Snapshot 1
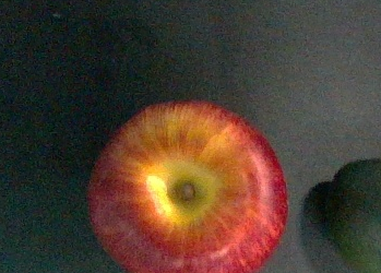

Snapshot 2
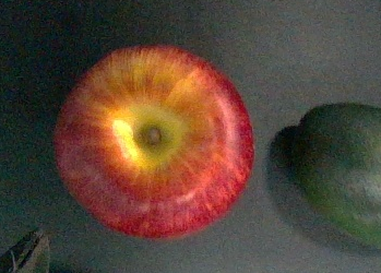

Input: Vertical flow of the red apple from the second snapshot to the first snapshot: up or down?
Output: down
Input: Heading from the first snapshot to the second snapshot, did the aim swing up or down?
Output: down
